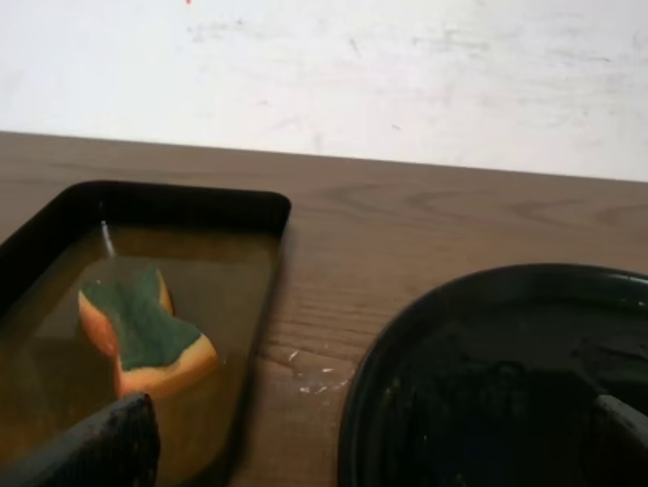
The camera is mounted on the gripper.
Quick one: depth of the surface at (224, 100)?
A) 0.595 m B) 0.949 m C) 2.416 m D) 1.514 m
A

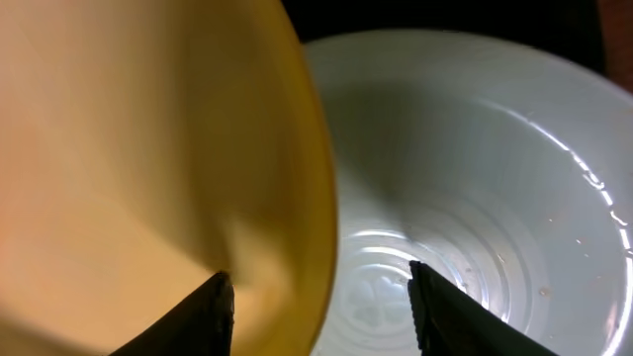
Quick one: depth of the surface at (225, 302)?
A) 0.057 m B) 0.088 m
B

